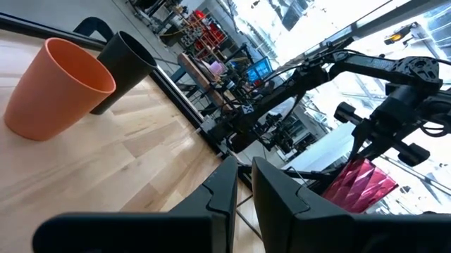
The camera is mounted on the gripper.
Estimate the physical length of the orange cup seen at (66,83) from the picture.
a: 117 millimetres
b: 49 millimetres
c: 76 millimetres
a
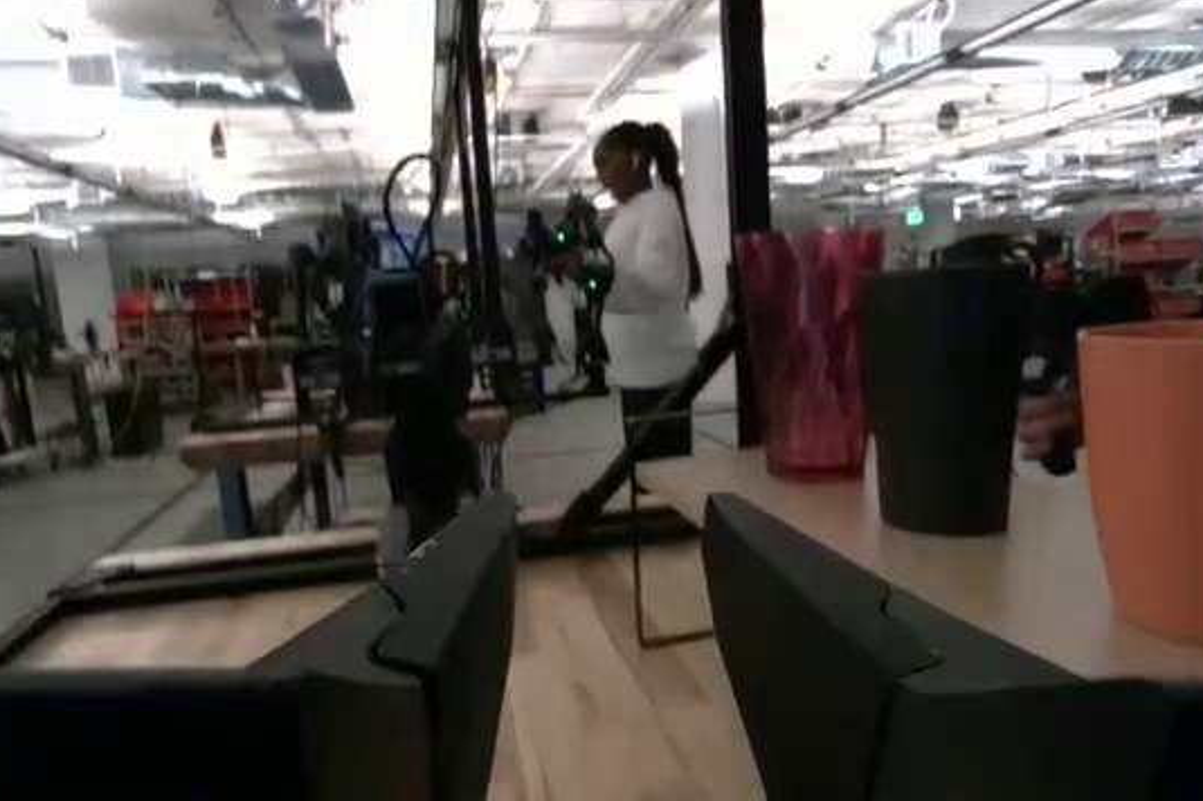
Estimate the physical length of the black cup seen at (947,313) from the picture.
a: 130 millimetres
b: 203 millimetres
a
